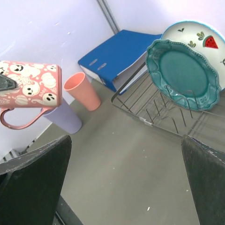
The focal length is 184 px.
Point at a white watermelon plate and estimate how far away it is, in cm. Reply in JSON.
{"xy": [205, 38], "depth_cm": 39.4}
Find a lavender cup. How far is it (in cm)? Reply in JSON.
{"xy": [66, 117], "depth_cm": 59.3}
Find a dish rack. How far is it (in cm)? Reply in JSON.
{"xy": [168, 117], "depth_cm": 52.6}
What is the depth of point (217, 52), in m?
0.393
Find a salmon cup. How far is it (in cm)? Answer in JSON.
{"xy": [81, 91], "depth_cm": 60.4}
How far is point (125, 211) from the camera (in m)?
0.409
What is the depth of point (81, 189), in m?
0.494
